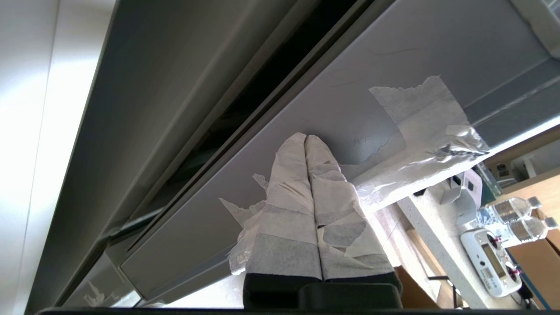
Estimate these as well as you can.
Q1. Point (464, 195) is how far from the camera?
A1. about 85.2cm

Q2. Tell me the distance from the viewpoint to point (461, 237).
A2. about 78.2cm

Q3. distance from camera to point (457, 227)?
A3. about 79.5cm

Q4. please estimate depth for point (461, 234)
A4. about 78.8cm

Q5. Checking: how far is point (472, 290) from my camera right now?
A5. about 71.2cm

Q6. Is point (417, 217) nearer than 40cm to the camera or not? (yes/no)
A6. no

